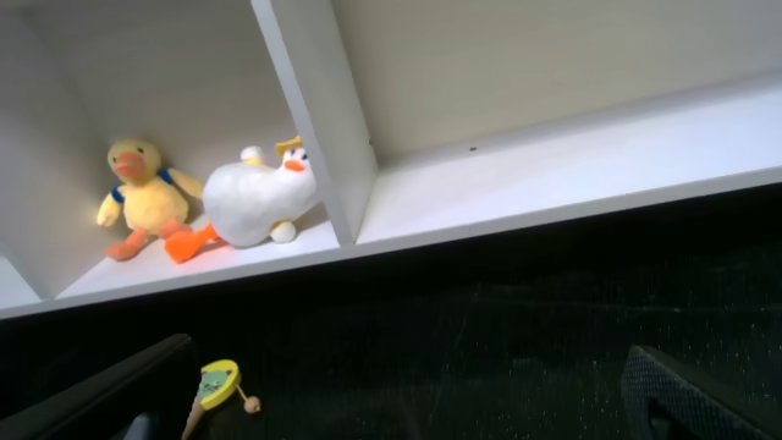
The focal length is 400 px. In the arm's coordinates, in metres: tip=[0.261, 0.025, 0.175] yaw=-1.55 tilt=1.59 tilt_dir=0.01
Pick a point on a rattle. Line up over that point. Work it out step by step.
Rattle: pixel (218, 385)
Where the gripper would land: below the picture
Offset right in the picture: about -0.197 m
Offset up in the picture: about 0.158 m
Picture right, in the arm's axes = (cos(yaw), sin(yaw)) = (cos(-1.55), sin(-1.55)) = (0.021, -1.000)
Picture up, in the arm's axes = (-sin(yaw), cos(yaw)) = (1.000, 0.021)
Move = offset right * picture right + offset up * picture up = -0.197 * (0.021, -1.000) + 0.158 * (1.000, 0.021) = (0.154, 0.200) m
New position = tip + move = (0.261, 0.025) + (0.154, 0.200) = (0.415, 0.225) m
Length of the move = sqrt(0.154^2 + 0.200^2) = 0.252 m
Lined up before moving (within 0.02 m)? 0.252 >= 0.02, so no
